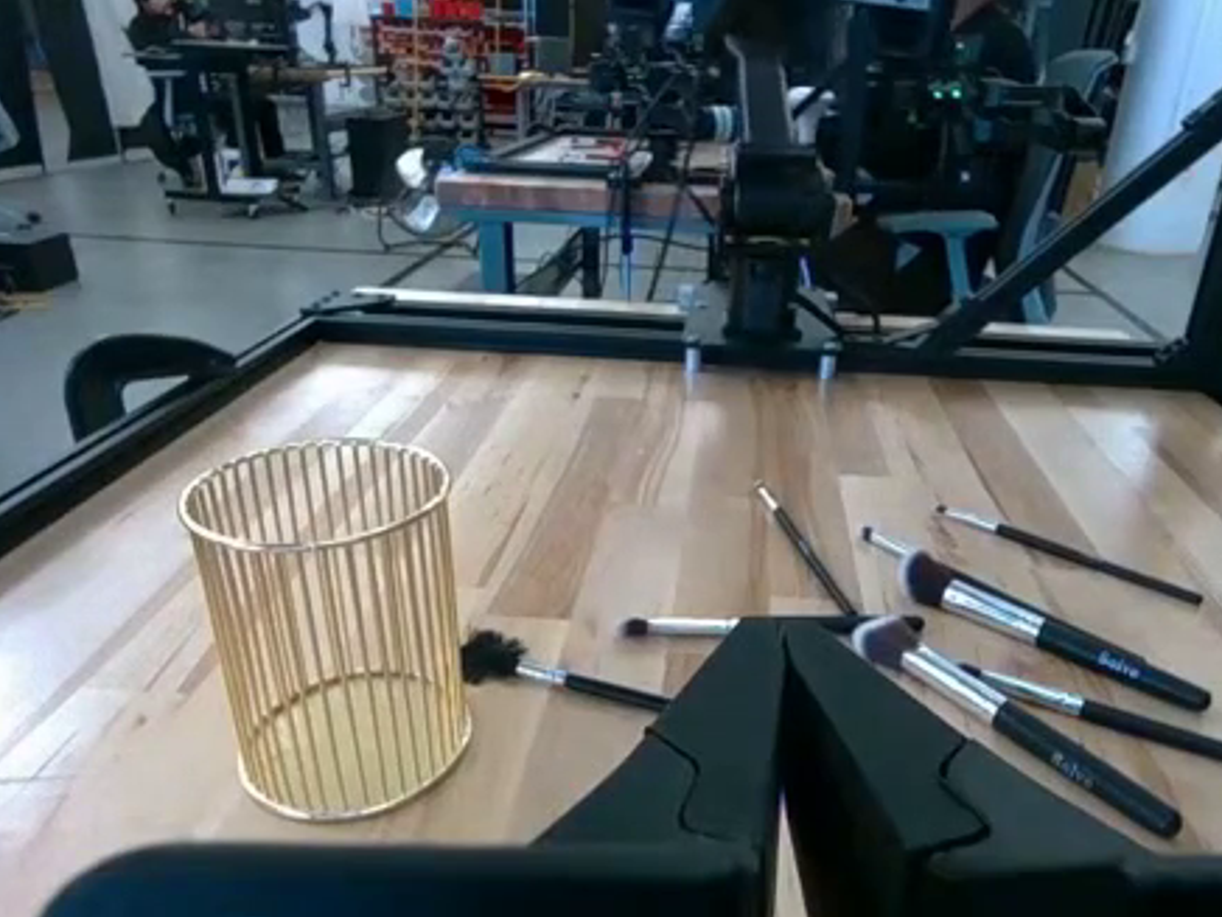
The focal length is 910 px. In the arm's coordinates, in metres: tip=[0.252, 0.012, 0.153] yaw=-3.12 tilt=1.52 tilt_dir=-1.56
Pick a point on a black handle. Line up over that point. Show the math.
Black handle: at (1035, 738)
Where the gripper would land: below the image
Gap right in the image ≈ 0.114 m
Gap up in the image ≈ 0.179 m
Image right, in the arm's axes = (cos(yaw), sin(yaw)) = (cos(-3.12), sin(-3.12)) = (-1.000, -0.022)
Image up, in the arm's axes = (-sin(yaw), cos(yaw)) = (0.022, -1.000)
Move = gap right × image right + gap up × image up = 0.114 × (-1.000, -0.022) + 0.179 × (0.022, -1.000) = (-0.110, -0.182) m
Target = tip + move = (0.252, 0.012) + (-0.110, -0.182) = (0.142, -0.170) m
Length of the move = √((-0.110)² + (-0.182)²) = 0.213 m
Already lined up (within 0.02 m)? 0.213 ≥ 0.02, so no
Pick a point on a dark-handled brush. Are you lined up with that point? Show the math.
Dark-handled brush: at (494, 660)
Where the gripper would land: below the image
Gap right in the image ≈ -0.090 m
Gap up in the image ≈ 0.216 m
Image right, in the arm's axes = (cos(yaw), sin(yaw)) = (cos(-3.12), sin(-3.12)) = (-1.000, -0.022)
Image up, in the arm's axes = (-sin(yaw), cos(yaw)) = (0.022, -1.000)
Move = gap right × image right + gap up × image up = -0.090 × (-1.000, -0.022) + 0.216 × (0.022, -1.000) = (0.095, -0.214) m
Target = tip + move = (0.252, 0.012) + (0.095, -0.214) = (0.347, -0.202) m
Length of the move = √(0.095² + (-0.214)²) = 0.234 m
Lined up (within 0.02 m)? 0.234 ≥ 0.02, so no
